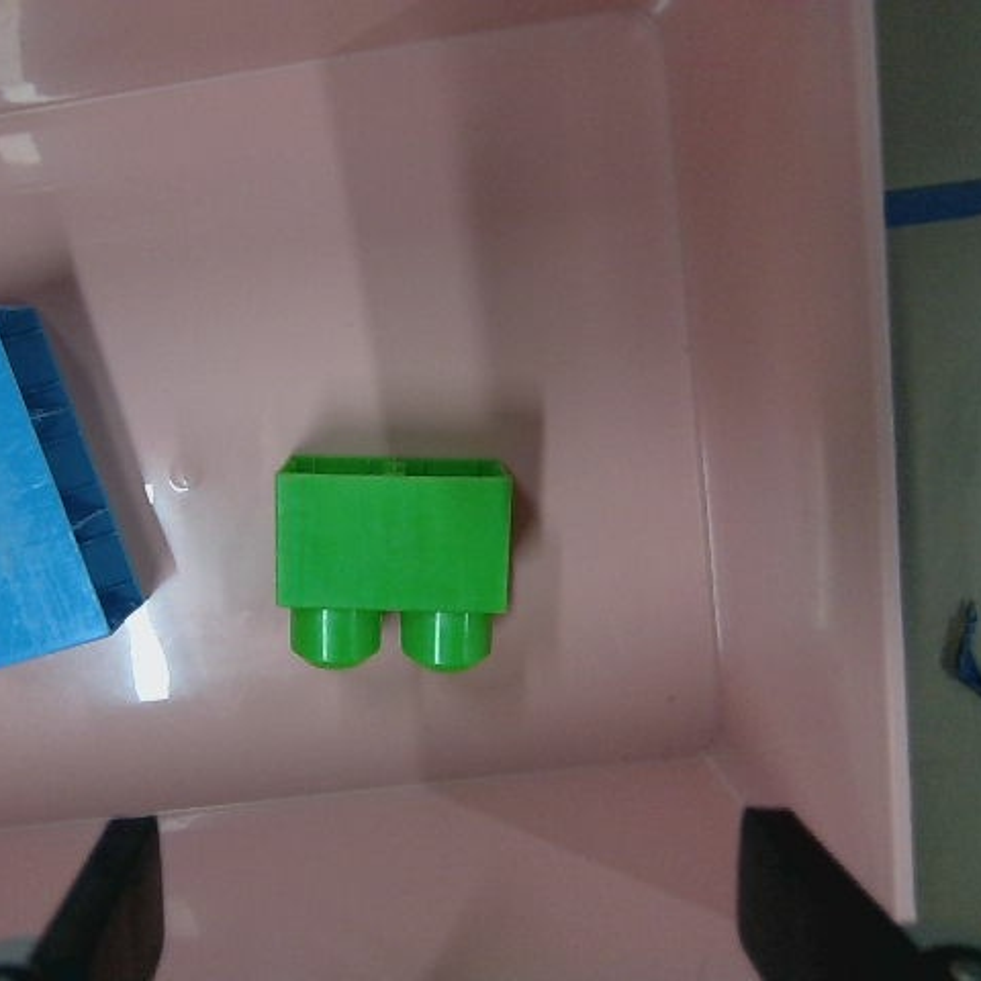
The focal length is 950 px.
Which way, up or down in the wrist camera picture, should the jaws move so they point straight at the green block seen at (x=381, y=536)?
up
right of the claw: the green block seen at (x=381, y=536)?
no
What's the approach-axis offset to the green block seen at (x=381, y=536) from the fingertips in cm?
9.9 cm
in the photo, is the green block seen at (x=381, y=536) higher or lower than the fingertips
higher
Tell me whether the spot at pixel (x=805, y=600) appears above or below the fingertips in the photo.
above
